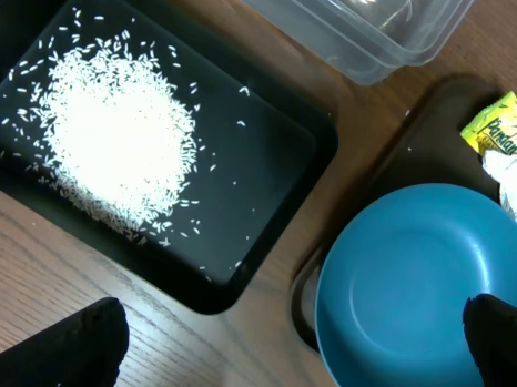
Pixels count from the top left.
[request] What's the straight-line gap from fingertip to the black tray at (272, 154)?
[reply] 23.9 cm.
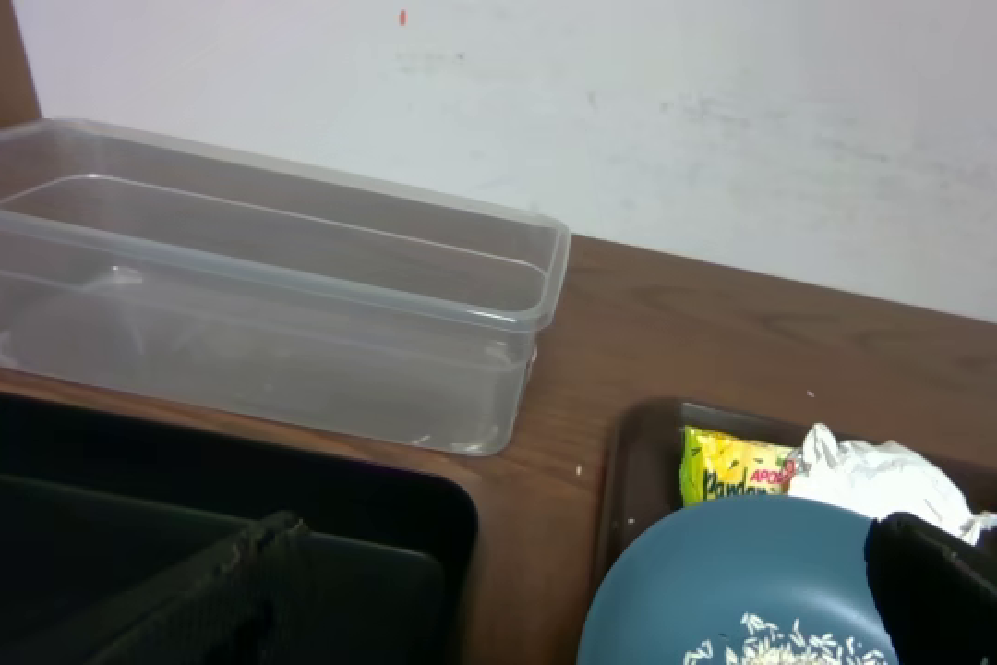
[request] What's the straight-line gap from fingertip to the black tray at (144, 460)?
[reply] 25.3 cm.
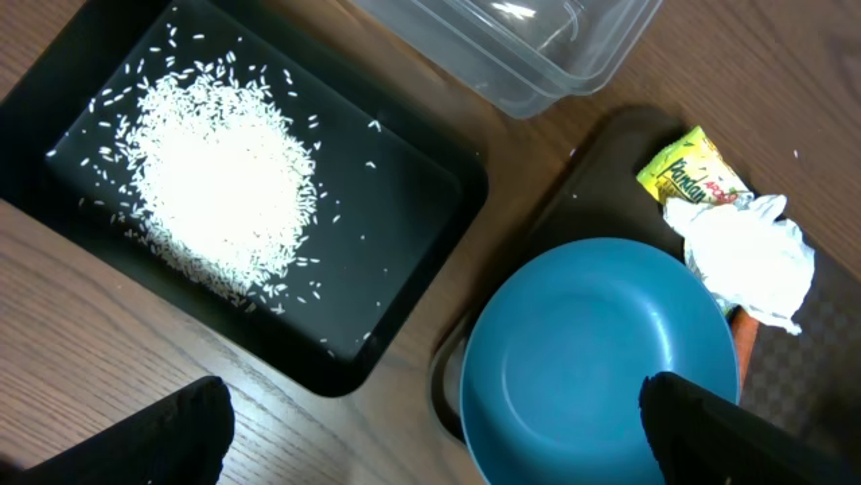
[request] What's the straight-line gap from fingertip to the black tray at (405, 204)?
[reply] 23.9 cm.
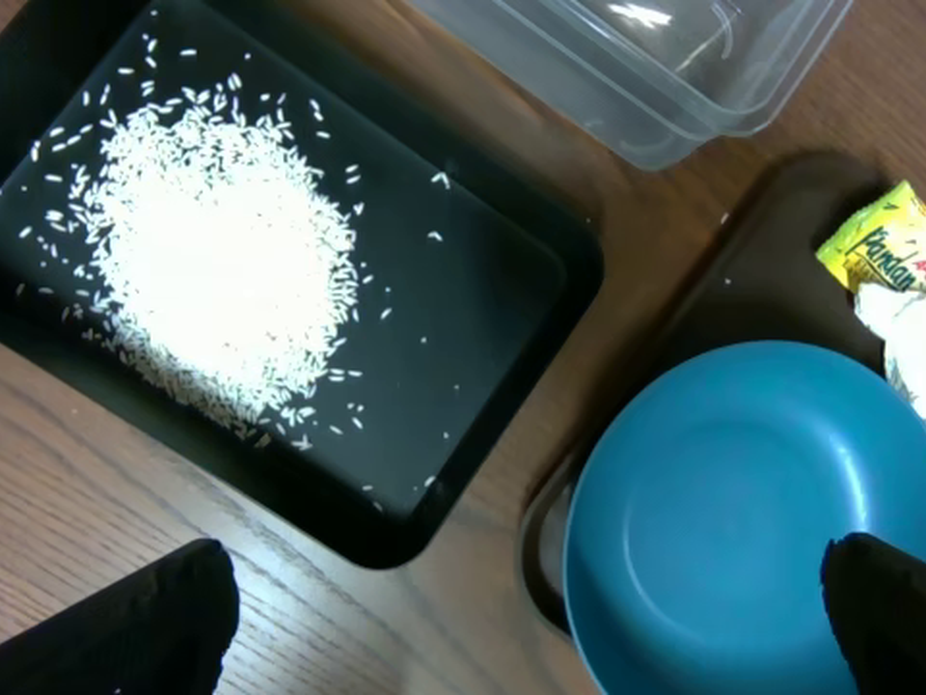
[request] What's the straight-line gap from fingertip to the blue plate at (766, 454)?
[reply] 28.0 cm.
